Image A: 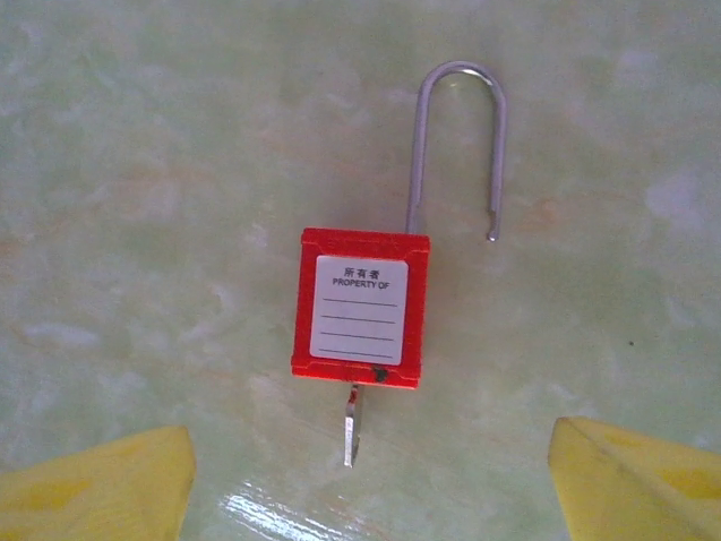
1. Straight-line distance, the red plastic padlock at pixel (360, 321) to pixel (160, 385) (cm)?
8.3
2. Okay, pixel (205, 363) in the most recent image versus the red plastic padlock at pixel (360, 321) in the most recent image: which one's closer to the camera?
red plastic padlock at pixel (360, 321) in the most recent image
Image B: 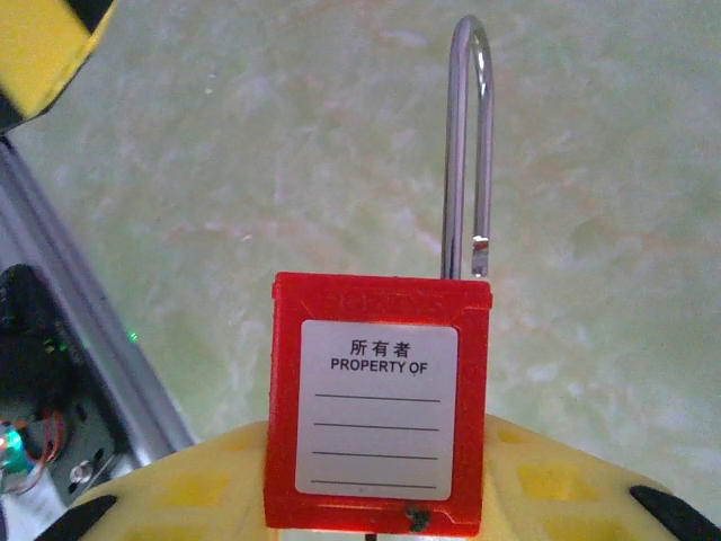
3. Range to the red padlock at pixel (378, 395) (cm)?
7.5
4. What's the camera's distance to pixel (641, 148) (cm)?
19.7
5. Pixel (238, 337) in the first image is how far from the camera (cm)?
15.6
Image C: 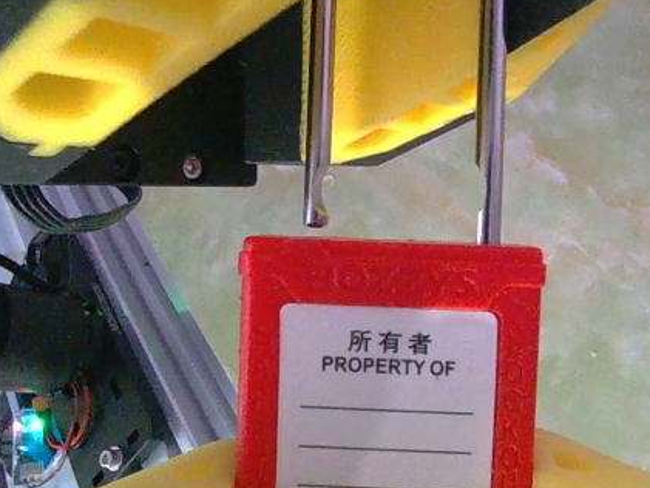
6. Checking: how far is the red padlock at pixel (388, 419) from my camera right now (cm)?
7.5
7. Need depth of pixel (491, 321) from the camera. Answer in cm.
7.4
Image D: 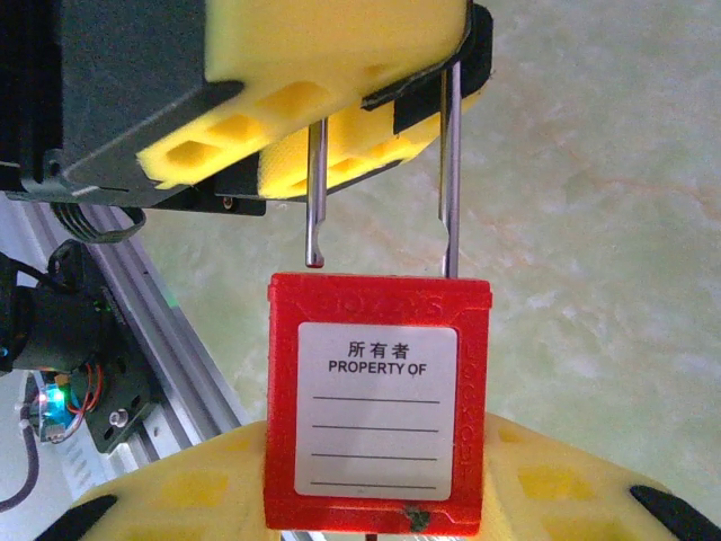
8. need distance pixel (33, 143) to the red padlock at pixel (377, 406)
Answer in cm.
8.3
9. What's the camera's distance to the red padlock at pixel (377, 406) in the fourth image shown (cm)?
7.5
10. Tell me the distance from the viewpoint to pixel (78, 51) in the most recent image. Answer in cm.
6.8
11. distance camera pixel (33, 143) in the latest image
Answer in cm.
8.5
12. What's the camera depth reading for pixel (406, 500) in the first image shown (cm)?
14.9
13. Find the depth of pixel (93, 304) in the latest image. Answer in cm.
36.3
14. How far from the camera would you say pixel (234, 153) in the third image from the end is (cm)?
29.8
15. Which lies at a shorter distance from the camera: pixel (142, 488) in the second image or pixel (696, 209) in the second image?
pixel (142, 488) in the second image
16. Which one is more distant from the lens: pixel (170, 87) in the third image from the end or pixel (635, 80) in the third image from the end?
pixel (170, 87) in the third image from the end
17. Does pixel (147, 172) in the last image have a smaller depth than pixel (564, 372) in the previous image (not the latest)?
yes
